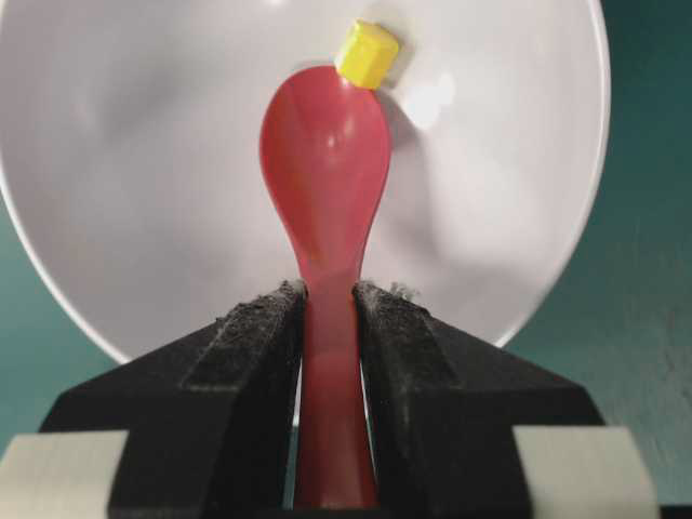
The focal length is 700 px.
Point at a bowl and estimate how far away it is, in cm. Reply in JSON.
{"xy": [142, 162], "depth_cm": 21.3}
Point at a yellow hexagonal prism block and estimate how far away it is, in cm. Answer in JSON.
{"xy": [367, 52], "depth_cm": 19.4}
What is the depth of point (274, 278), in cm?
21.8
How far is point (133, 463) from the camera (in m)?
0.074
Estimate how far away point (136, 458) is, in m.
0.075
